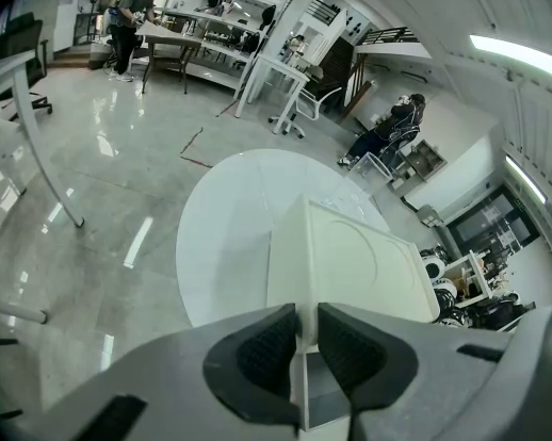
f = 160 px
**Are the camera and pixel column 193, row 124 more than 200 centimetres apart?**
Nope

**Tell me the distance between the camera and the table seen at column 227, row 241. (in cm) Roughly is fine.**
20 centimetres

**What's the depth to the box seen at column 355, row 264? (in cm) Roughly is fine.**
13 centimetres

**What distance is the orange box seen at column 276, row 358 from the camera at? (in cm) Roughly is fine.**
No orange box in this image

